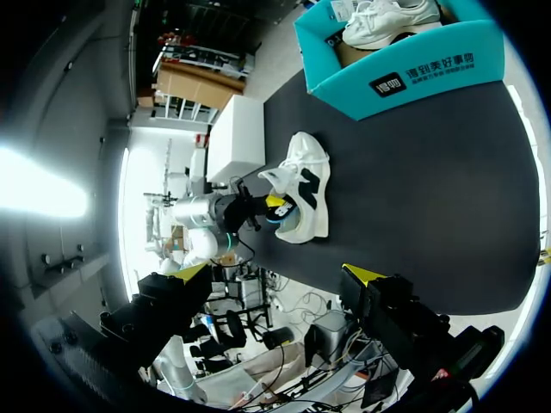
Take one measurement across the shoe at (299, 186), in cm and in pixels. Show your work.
Physical size ≈ 23.8 cm
Edges: (288, 148), (314, 236)
Size in pixels = √((314 - 288)² + (236 - 148)²) = 92 px
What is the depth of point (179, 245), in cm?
381.7
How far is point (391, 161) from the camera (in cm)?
30.1
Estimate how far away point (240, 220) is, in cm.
44.8
